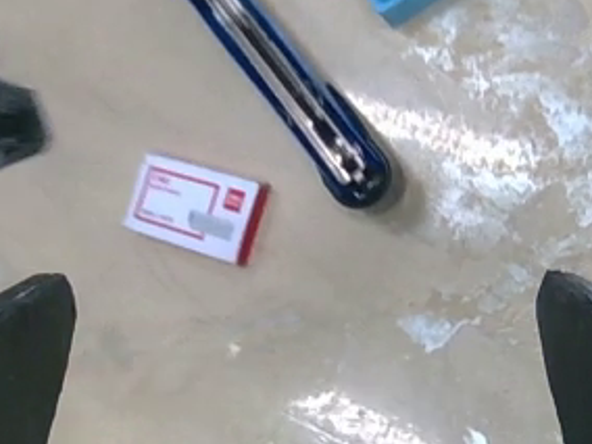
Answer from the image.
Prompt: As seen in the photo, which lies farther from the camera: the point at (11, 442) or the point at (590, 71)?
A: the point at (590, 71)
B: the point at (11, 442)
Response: A

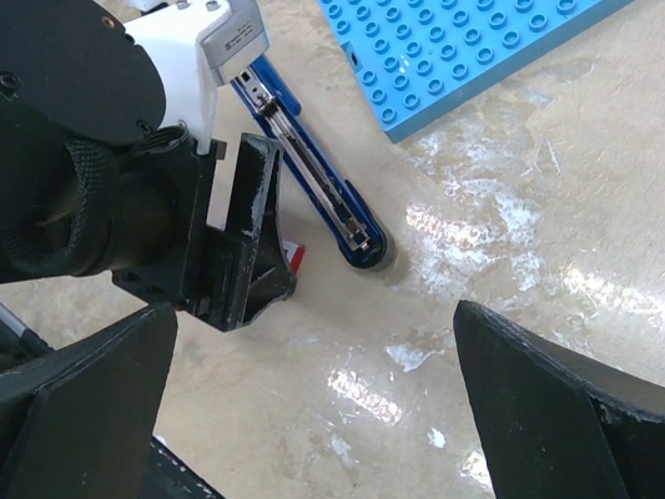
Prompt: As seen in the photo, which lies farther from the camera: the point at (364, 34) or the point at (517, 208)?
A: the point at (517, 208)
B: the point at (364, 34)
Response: B

